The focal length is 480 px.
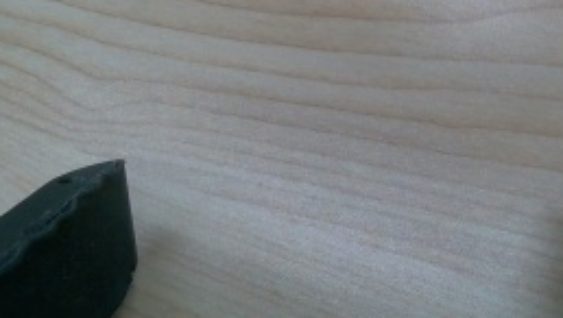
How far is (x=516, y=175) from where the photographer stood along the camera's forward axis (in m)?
0.10

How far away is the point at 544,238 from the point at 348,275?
4.2 centimetres

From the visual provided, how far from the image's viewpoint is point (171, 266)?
0.10m

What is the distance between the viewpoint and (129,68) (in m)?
0.12

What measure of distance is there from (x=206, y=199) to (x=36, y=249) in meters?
0.04

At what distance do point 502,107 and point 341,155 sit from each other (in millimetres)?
41

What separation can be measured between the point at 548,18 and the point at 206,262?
0.346 ft

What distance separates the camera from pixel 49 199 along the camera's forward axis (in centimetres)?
7.2

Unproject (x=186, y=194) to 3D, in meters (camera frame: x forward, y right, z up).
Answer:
(0.105, -0.020, -0.008)

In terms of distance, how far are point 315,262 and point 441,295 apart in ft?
0.09

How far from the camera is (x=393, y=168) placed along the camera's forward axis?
104 millimetres

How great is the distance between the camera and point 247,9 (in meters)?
0.13

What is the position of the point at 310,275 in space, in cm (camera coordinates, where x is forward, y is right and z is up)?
(9.5, 0.6, -2.3)

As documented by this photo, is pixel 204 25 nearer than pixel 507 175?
No

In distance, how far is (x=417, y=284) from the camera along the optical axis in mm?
93

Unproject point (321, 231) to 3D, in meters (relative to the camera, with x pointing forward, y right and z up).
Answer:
(0.099, 0.009, -0.015)

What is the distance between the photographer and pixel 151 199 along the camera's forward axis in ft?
0.35

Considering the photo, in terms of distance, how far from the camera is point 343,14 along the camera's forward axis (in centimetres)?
12.4

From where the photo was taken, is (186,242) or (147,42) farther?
(147,42)
